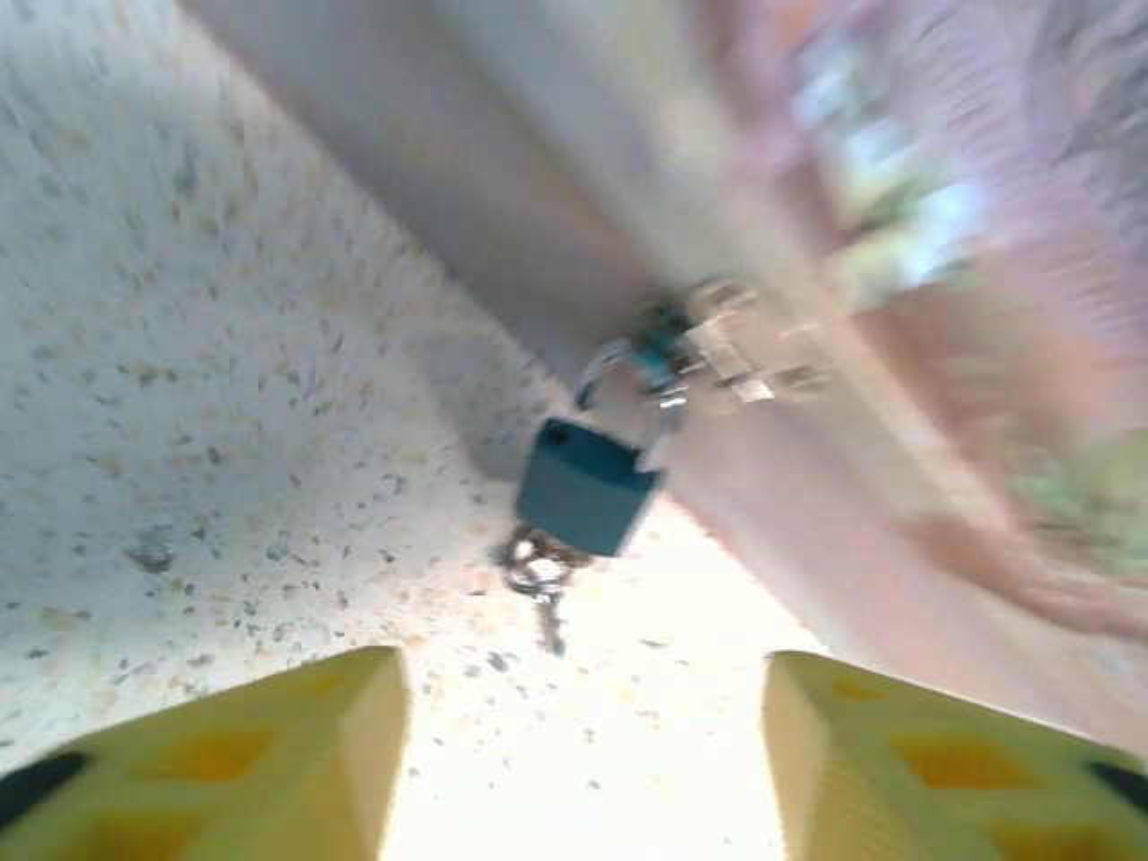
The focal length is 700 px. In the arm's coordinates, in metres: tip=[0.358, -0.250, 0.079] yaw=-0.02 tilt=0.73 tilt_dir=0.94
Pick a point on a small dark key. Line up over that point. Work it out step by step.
Small dark key: at (544, 601)
Going straight down, the gripper lands at: (447, 617)
Gap right in the image ≈ 0.023 m
Gap up in the image ≈ 0.002 m
Image right, in the arm's axes = (cos(yaw), sin(yaw)) = (cos(-0.02), sin(-0.02)) = (1.000, -0.020)
Image up, in the arm's axes = (-sin(yaw), cos(yaw)) = (0.020, 1.000)
Move = gap right · image right + gap up · image up = 0.023 · (1.000, -0.020) + 0.002 · (0.020, 1.000) = (0.023, 0.002) m
New position = tip + move = (0.358, -0.250) + (0.023, 0.002) = (0.381, -0.248) m
Distance to move = √(0.023² + 0.002²) = 0.023 m
Lined up before moving (within 0.02 m)? 0.023 ≥ 0.02, so no
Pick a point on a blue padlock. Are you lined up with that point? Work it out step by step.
Blue padlock: at (587, 485)
Going straight down, the gripper lands at: (447, 617)
Gap right in the image ≈ 0.016 m
Gap up in the image ≈ 0.028 m
Image right, in the arm's axes = (cos(yaw), sin(yaw)) = (cos(-0.02), sin(-0.02)) = (1.000, -0.020)
Image up, in the arm's axes = (-sin(yaw), cos(yaw)) = (0.020, 1.000)
Move = gap right · image right + gap up · image up = 0.016 · (1.000, -0.020) + 0.028 · (0.020, 1.000) = (0.017, 0.028) m
New position = tip + move = (0.358, -0.250) + (0.017, 0.028) = (0.375, -0.222) m
Distance to move = √(0.017² + 0.028²) = 0.033 m
Lined up (within 0.02 m)? 0.033 ≥ 0.02, so no
